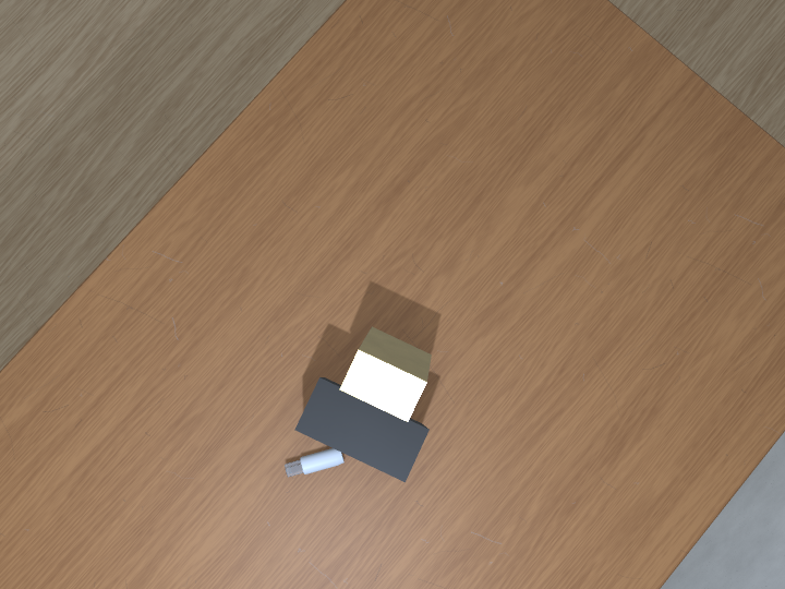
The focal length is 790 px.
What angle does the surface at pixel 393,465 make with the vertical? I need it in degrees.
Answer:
90 deg.
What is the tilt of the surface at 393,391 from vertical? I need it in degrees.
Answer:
74 deg.
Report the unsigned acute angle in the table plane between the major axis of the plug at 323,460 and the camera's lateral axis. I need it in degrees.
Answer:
15 deg.
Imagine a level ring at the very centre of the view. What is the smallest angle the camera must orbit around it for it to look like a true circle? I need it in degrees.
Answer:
6 deg.
